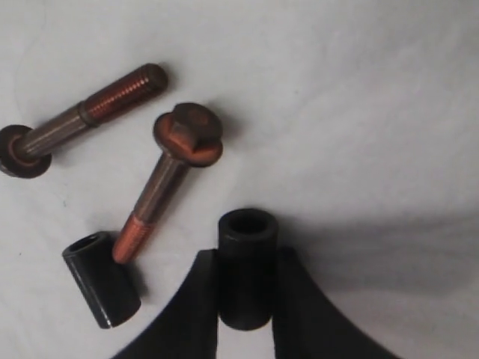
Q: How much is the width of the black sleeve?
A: 1.6 cm
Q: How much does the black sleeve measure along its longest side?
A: 3.5 cm
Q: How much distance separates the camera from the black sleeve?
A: 10.1 cm
